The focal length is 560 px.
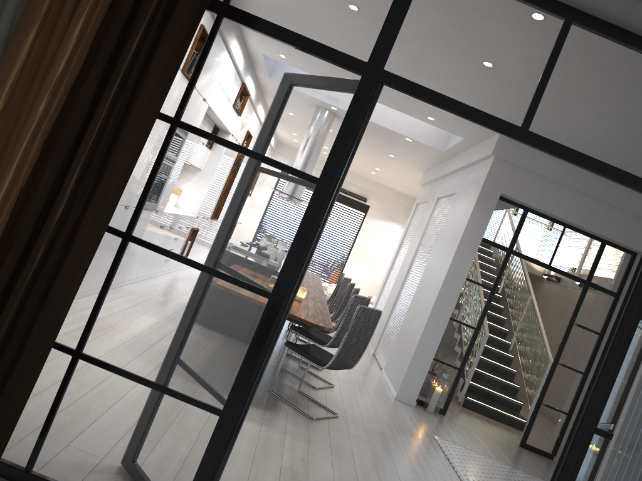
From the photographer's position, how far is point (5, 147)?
78.3 inches

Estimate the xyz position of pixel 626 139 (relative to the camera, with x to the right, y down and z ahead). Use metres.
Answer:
(1.28, -0.36, 2.34)

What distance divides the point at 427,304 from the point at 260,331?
4.77 metres

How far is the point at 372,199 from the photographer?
1490 cm

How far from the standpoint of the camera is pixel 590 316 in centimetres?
673

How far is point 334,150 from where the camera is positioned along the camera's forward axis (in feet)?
7.55

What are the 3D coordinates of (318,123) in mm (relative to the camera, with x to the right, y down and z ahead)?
(-9, -429, 2315)

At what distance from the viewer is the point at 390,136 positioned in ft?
29.4

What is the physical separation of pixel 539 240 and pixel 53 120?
597 centimetres

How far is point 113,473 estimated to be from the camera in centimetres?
228

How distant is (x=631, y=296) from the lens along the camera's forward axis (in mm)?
2323

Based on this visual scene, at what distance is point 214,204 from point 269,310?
492 mm

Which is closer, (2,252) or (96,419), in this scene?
(2,252)

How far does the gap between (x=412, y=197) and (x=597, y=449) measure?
12.7 metres

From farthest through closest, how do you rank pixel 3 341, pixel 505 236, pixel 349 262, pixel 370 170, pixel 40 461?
1. pixel 349 262
2. pixel 370 170
3. pixel 505 236
4. pixel 40 461
5. pixel 3 341

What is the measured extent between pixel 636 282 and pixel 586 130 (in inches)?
26.4

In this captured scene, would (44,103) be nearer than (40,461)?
Yes

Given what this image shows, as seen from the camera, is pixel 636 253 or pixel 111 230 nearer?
pixel 111 230

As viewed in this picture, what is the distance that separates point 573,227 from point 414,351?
2.45 m

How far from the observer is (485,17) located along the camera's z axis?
233cm

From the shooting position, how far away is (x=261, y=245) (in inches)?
90.7

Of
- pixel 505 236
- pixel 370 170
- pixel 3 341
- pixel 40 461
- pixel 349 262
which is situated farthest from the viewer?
pixel 349 262

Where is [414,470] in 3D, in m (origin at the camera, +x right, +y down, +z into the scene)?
(0.73, 1.92, 4.35)
